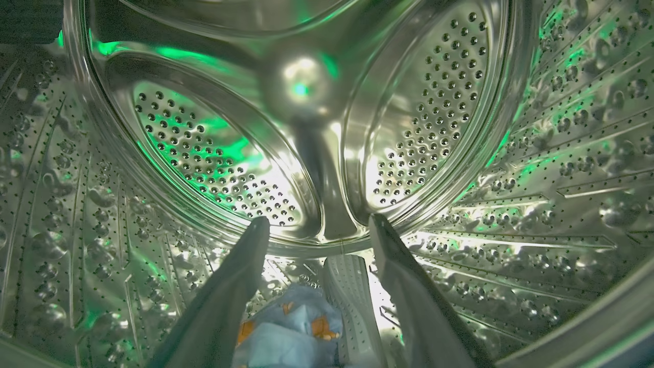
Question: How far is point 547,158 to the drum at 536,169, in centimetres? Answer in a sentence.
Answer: The actual distance between point 547,158 and the drum at 536,169 is close to 1.5 centimetres.

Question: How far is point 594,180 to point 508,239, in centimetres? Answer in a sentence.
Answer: The actual distance between point 594,180 and point 508,239 is close to 8.7 centimetres.

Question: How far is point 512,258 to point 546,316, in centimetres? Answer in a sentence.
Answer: The actual distance between point 512,258 and point 546,316 is close to 5.5 centimetres.

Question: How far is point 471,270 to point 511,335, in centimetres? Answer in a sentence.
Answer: The actual distance between point 471,270 and point 511,335 is close to 6.6 centimetres.

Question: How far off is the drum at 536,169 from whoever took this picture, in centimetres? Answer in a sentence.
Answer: In camera coordinates, the drum at 536,169 has a depth of 23.4 centimetres.

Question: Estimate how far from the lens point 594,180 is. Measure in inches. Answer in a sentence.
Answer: Point 594,180 sits 7.3 inches from the camera.

